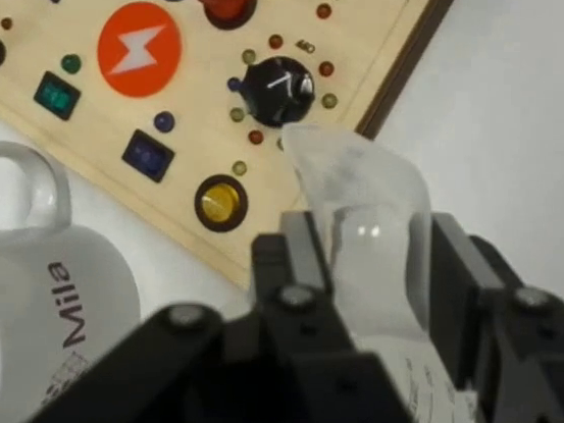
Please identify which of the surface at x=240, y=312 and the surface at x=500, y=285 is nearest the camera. surface at x=500, y=285
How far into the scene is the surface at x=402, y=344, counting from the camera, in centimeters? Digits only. 16.8
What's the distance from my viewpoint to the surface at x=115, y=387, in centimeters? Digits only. 10.2
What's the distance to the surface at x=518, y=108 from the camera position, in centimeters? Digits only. 28.6
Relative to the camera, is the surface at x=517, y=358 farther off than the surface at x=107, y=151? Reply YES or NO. NO
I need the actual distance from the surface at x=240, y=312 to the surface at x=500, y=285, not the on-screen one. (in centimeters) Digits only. 20.0
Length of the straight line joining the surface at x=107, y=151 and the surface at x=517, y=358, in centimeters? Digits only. 23.7
